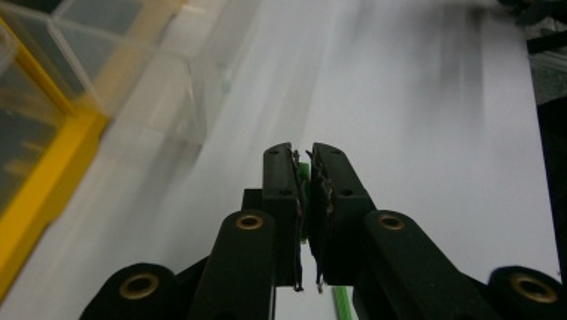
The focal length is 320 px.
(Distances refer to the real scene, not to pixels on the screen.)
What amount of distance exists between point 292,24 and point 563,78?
1409 mm

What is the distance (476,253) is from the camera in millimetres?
222

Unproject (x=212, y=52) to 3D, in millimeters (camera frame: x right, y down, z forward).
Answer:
(-30, -45, 134)

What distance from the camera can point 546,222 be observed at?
239 millimetres

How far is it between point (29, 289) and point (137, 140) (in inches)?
4.25

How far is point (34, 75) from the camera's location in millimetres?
162

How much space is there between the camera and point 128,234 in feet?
0.645

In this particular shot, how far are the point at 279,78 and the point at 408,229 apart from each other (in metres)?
0.212

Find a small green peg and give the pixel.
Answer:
(301, 173)

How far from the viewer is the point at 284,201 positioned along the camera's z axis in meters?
0.080

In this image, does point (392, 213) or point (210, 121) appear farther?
point (210, 121)

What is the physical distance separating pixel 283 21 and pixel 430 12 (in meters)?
0.149

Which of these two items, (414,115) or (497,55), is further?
(497,55)

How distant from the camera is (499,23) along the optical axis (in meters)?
0.328

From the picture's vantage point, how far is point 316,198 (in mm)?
93

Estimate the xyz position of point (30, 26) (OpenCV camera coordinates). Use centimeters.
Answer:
(-10.8, -5.7, 13.3)

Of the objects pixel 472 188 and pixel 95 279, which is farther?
pixel 472 188

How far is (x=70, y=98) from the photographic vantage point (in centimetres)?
18.7
